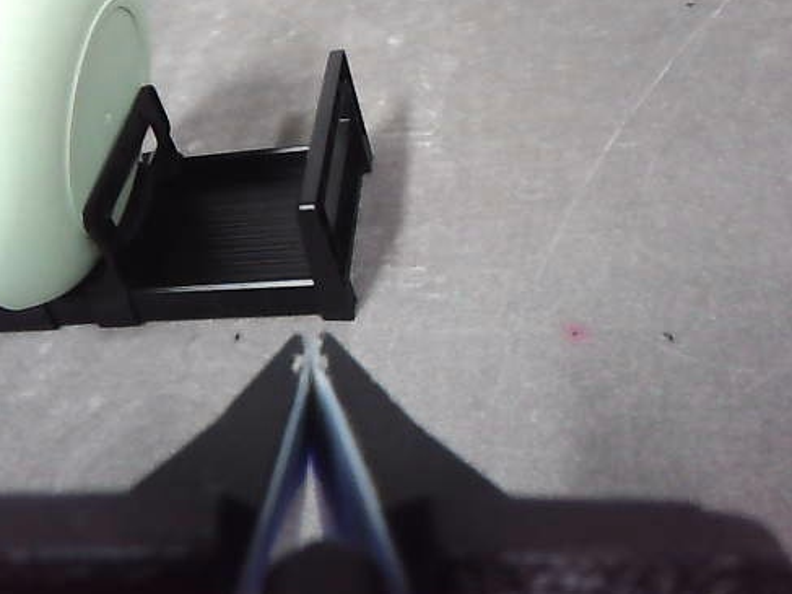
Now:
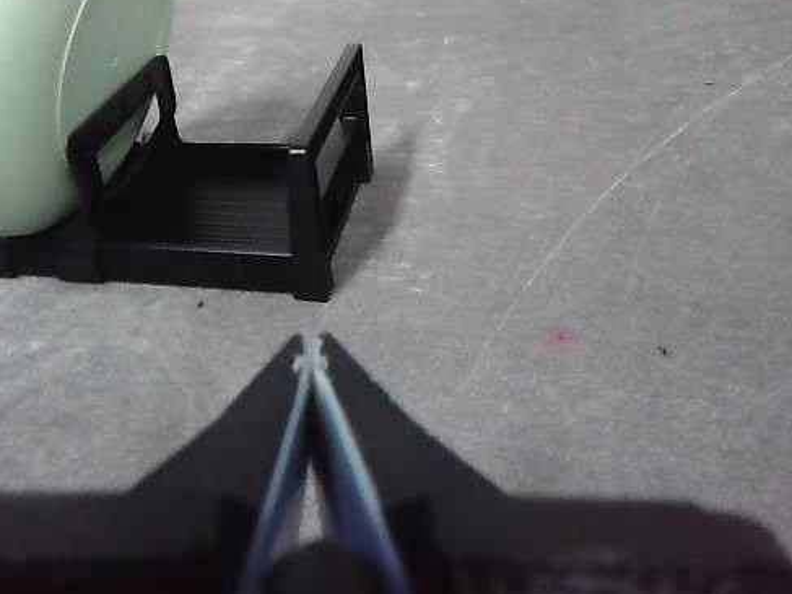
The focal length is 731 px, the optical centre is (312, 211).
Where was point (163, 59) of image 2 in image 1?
[150, 88]
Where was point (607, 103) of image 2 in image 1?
[591, 42]
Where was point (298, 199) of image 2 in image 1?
[314, 243]
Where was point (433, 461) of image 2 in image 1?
on the gripper
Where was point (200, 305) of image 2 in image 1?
[237, 337]
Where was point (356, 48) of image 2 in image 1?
[340, 56]
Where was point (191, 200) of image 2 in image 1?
[203, 220]
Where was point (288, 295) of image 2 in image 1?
[316, 316]
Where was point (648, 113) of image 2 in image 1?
[633, 50]
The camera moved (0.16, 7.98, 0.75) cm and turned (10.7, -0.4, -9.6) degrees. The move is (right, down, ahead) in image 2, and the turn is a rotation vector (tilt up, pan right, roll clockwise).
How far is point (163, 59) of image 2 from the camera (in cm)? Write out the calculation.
Match in image 1: (150, 88)
Lens distortion: small
With the camera's turn undone = (150, 88) rotated by (-10.7, 0.4, 9.6) degrees = (169, 201)
Shift in y = 201 - 59 = 142 px
Pixels from centre = 201 - 211 = -10 px
Depth = (focal length × move down - pixels from centre × move ahead) / shift = (731 × 7.98 - (-10) × 0.75) / 142 = (5833.38 - (-7.5)) / 142 = 5840.88 / 142 = 41.1 cm
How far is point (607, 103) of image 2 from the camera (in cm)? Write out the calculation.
Match in image 1: (591, 42)
Lens distortion: small
With the camera's turn undone = (591, 42) rotated by (-10.7, 0.4, 9.6) degrees = (604, 229)
Shift in y = 229 - 103 = 126 px
Pixels from centre = 229 - 211 = 18 px
Depth = (focal length × move down - pixels from centre × move ahead) / shift = (731 × 7.98 - 18 × 0.75) / 126 = (5833.38 - 13.5) / 126 = 5819.88 / 126 = 46.2 cm
